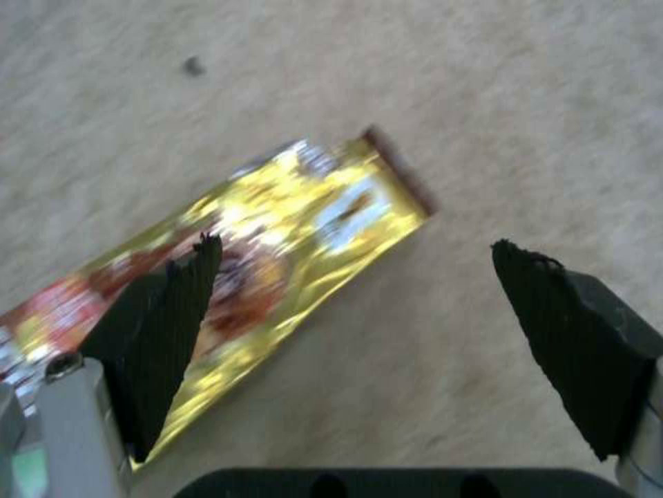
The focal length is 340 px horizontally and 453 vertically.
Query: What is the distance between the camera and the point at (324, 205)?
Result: 6.2 inches
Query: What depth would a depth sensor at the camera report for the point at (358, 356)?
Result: 6.1 inches
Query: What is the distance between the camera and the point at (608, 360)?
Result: 3.0 inches
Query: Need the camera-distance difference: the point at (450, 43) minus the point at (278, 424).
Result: 3.1 inches
